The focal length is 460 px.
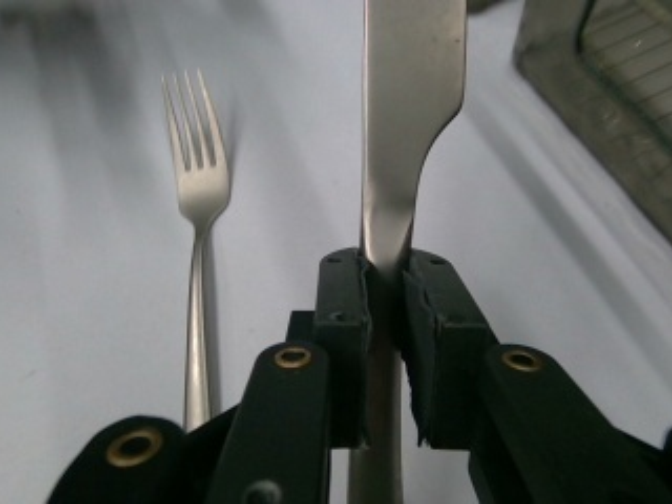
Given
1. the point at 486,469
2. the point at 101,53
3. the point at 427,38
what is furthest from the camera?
the point at 101,53

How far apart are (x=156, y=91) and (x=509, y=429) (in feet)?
0.76

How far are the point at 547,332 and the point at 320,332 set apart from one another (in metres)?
0.11

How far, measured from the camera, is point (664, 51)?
7.53 inches

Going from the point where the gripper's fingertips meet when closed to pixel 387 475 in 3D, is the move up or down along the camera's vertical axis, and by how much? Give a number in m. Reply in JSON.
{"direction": "down", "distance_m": 0.038}

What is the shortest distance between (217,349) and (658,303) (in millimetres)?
153

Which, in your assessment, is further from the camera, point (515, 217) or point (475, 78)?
point (475, 78)

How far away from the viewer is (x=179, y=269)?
18.6 cm

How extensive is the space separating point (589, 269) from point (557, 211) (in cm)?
2.4

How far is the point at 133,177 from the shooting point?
210 millimetres

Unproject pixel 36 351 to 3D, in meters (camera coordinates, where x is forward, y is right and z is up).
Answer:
(0.181, -0.120, -0.040)

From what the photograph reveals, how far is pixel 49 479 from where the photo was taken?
0.16m

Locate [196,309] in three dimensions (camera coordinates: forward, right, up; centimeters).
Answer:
(17.5, -5.4, -2.2)

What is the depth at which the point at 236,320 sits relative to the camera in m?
0.17

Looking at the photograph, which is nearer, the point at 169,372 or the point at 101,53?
the point at 169,372

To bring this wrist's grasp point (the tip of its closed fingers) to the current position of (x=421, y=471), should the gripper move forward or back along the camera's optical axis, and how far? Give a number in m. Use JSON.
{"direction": "forward", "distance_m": 0.026}

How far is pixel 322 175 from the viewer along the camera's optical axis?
0.632 ft

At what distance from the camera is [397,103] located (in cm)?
9.2

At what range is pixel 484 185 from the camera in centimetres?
17.8

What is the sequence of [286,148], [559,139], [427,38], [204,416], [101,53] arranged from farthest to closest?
[101,53] > [286,148] > [559,139] > [204,416] > [427,38]

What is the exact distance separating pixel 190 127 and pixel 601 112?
0.562 ft

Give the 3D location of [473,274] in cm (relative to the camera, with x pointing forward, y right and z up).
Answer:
(16.4, 4.9, -0.8)

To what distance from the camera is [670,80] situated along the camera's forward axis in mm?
185

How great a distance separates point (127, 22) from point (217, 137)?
0.11m

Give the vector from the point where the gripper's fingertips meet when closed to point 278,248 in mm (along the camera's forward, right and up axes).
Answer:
(69, -32, 8)

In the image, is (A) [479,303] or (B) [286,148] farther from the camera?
(B) [286,148]

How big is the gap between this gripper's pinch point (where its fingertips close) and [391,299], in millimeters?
18
